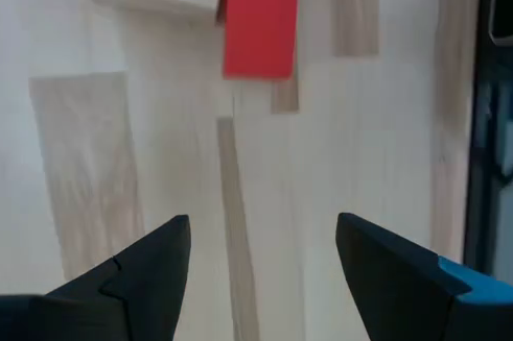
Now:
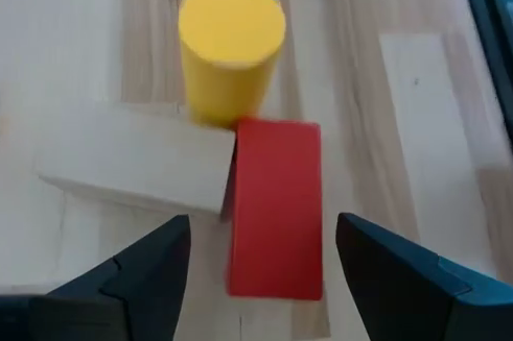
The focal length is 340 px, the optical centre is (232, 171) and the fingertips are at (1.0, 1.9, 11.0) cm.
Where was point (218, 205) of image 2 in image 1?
[214, 6]
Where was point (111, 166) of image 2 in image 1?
out of view
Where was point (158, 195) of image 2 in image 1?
out of view
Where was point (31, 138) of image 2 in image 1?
out of view
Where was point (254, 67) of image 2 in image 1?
out of view
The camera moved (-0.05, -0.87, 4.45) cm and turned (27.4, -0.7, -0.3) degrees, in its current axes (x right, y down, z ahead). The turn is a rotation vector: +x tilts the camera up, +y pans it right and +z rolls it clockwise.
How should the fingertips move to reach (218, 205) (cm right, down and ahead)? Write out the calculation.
Same point in image 1: (214, 6)
Lens distortion: small, but there's too little parallax to triangulate reliably
Depth by eye ≈ 11.0 cm
Right of the camera = (x - centre x) × depth / focal length = (218 - 232) × 11.0 / 340 = -0.5 cm
Down from the camera = (y - centre y) × depth / focal length = (205 - 171) × 11.0 / 340 = 1.1 cm
From the fingertips = (right, down, depth) - fingertips = (-0.5, 1.1, 11.0) - (1.0, 1.9, 11.0) = (-1.5, -0.8, 0.0) cm
If I closed now, would that point be between the fingertips? yes
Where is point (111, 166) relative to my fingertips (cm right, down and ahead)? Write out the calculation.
Same point in image 1: out of view, so can't triangulate
Depth by eye ≈ 11.2 cm
Right of the camera = (x - centre x) × depth / focal length = (111 - 232) × 11.2 / 340 = -4.0 cm
Down from the camera = (y - centre y) × depth / focal length = (166 - 171) × 11.2 / 340 = -0.2 cm
From the fingertips = (right, down, depth) - fingertips = (-4.0, -0.2, 11.2) - (1.0, 1.9, 11.0) = (-5.0, -2.1, 0.2) cm
If I closed now, would that point be between the fingertips? no
